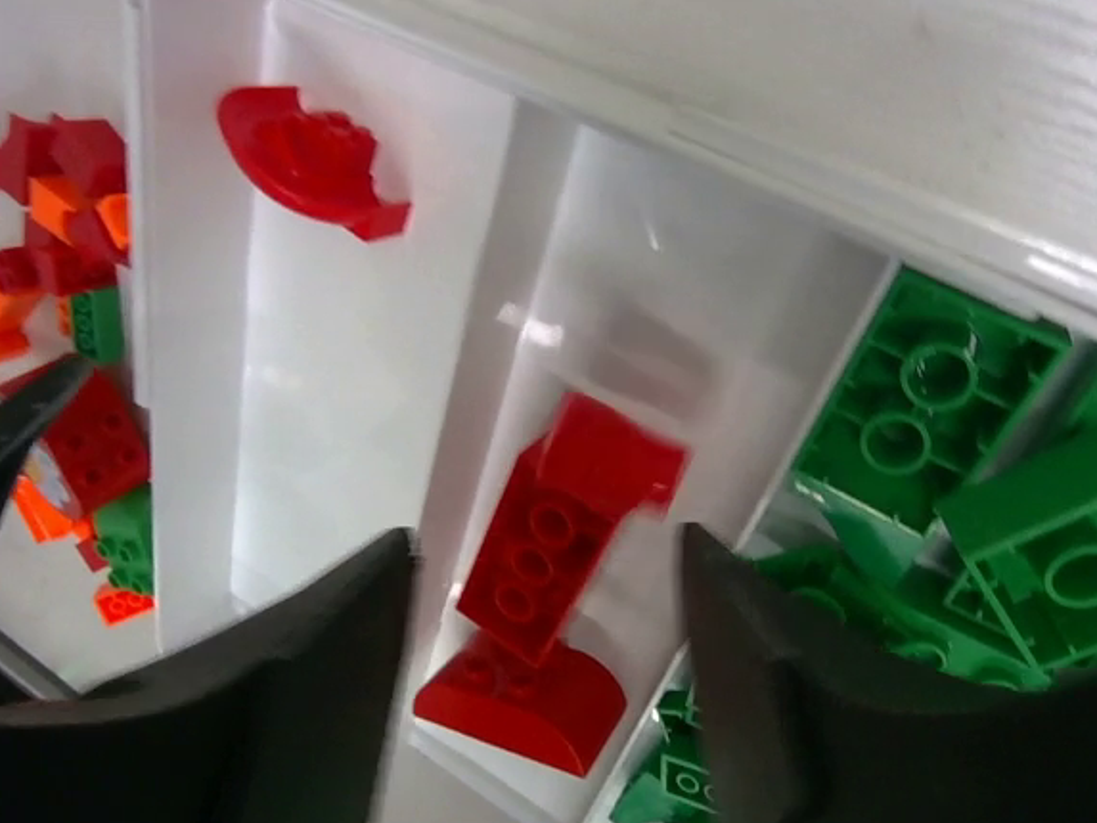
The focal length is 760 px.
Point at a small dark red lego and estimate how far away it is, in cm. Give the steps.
Pixel: (554, 714)
Endpoints: (446, 664), (615, 726)
Size in pixels = √((615 - 446)² + (726 - 664)²) = 180 px
True size ≈ 5.7 cm
Depth = focal length · true size / size in pixels = 760 · 5.7 / 180 = 24.1 cm
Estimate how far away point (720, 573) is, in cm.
11.2
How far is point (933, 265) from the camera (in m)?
0.12
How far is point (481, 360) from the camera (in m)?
0.19
